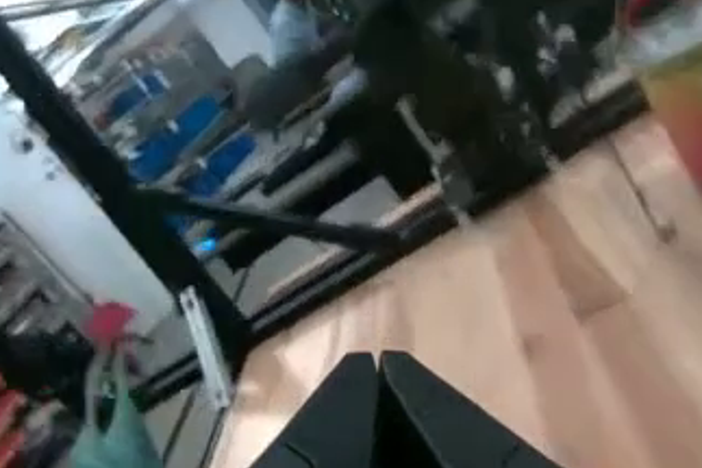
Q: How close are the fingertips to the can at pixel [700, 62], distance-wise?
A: about 0.373 m
